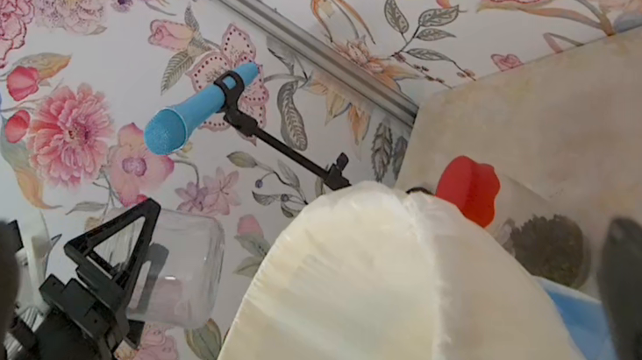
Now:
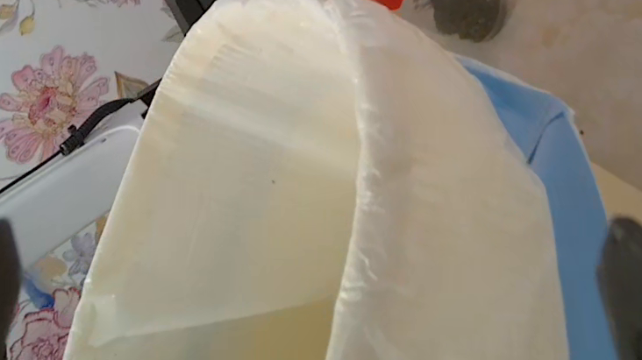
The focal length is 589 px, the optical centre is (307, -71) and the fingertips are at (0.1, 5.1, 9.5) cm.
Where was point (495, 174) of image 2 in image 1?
out of view
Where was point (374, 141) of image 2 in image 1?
[446, 312]
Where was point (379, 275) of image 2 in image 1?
out of view
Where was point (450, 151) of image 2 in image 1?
[516, 336]
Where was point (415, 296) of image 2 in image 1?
out of view
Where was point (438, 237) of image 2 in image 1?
out of view
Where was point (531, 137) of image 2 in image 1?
[593, 347]
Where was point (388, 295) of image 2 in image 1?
out of view
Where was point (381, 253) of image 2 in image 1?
out of view
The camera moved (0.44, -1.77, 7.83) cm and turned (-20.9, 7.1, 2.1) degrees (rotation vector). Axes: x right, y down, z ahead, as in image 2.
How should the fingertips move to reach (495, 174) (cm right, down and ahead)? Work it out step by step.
Match in image 1: out of view, so can't triangulate
Estimated depth ~ 20.2 cm
Right of the camera ~ 6.5 cm
Down from the camera ~ 7.9 cm
Offset = (right, down, depth) - fingertips = (6.5, 7.9, 20.2) - (0.1, 5.1, 9.5) = (6.4, 2.8, 10.7) cm
Is that point where the fingertips would close? no
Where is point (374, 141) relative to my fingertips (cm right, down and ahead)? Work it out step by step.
Match in image 1: (446, 312)
Lens distortion: small, but non-square pixels can throw off triangulation
Estimated depth ~ 19.2 cm
Right of the camera ~ 2.2 cm
Down from the camera ~ 6.5 cm
Offset = (right, down, depth) - fingertips = (2.2, 6.5, 19.2) - (0.1, 5.1, 9.5) = (2.1, 1.4, 9.7) cm
Is that point where the fingertips would close? no
